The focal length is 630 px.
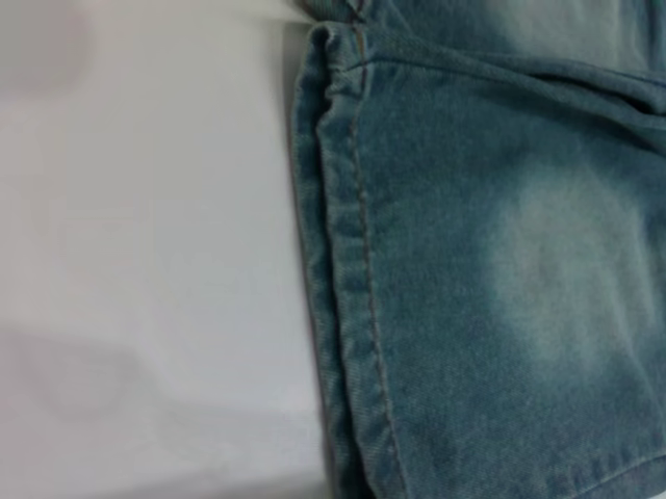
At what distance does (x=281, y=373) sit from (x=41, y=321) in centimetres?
7.0

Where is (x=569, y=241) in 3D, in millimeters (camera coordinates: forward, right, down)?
(303, 116, -5)

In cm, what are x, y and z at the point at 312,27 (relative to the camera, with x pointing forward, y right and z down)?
(21.2, -0.4, -7.5)

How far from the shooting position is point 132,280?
16.1 cm

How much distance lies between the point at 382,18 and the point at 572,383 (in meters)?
0.181

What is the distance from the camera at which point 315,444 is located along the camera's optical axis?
0.193 metres

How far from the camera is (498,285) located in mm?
262

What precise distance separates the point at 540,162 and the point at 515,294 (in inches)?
2.61

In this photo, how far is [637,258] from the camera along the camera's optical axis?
0.347 metres

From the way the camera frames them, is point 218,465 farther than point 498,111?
No

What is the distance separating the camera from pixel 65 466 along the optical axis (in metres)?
0.145

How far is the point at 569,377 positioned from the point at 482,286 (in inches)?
2.89

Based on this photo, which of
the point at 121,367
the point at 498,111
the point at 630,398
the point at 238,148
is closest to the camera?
the point at 121,367

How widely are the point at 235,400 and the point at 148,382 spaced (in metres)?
0.027

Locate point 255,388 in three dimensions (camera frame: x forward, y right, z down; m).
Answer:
(0.181, -0.020, 0.039)

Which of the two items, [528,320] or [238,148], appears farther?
[528,320]

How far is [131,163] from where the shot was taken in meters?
0.164

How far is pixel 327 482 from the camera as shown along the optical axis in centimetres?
19.4

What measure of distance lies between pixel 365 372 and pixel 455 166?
9.3cm

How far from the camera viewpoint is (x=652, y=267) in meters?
0.359

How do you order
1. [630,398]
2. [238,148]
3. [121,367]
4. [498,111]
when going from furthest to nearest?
1. [630,398]
2. [498,111]
3. [238,148]
4. [121,367]

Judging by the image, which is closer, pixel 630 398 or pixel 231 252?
pixel 231 252

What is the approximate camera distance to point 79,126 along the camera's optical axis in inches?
6.16
